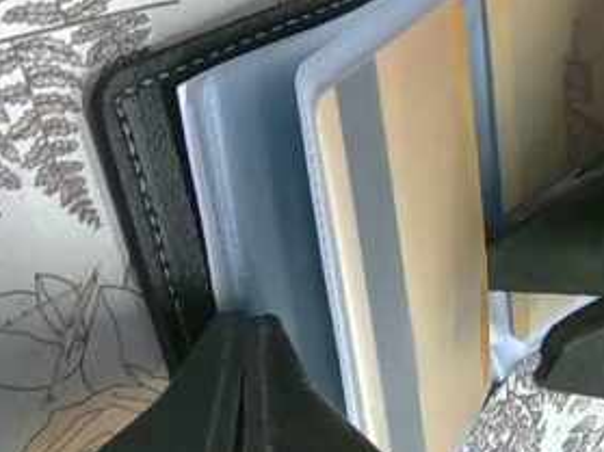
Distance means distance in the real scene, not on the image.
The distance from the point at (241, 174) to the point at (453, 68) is 52 mm.
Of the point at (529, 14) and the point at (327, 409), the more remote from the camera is the point at (529, 14).
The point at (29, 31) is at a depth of 119 mm.
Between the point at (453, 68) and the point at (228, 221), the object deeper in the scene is the point at (453, 68).
